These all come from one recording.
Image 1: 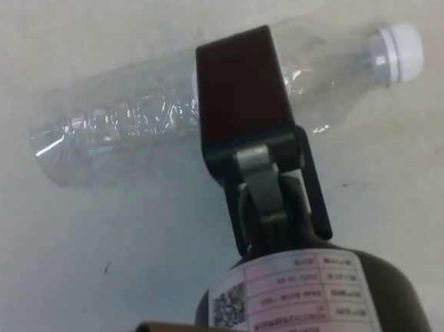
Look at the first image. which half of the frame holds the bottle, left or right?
left

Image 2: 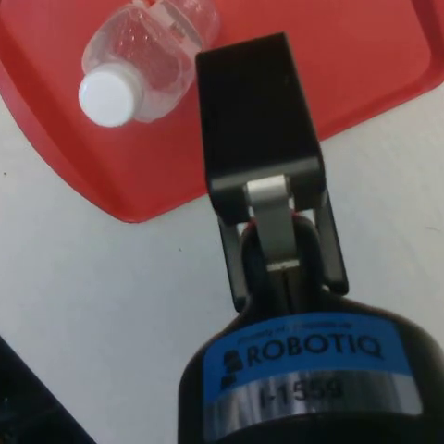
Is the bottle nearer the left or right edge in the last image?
left

